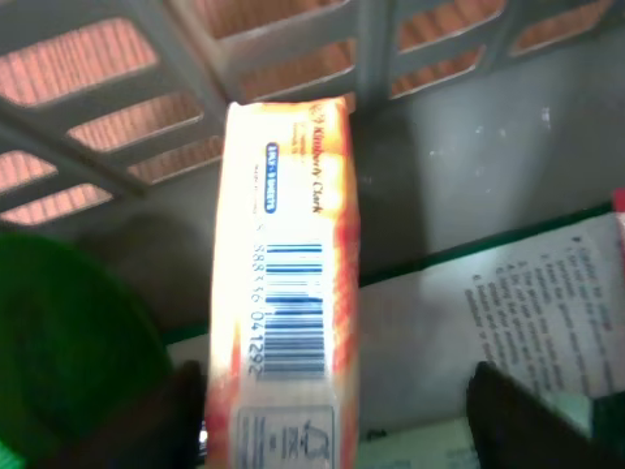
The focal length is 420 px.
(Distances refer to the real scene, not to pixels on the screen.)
Input: Find the distance between the spot at (176, 90) and the spot at (94, 387).
Output: 6.6 centimeters.
Input: The spot at (409, 153) is how far from the camera?
Output: 13.3 centimeters.
Input: How much more distant than the spot at (98, 397) is the spot at (393, 132)?
Output: 3.9 centimeters.
Input: Less than 20 centimeters from the camera: is that where the spot at (172, 442) is?
Output: Yes.
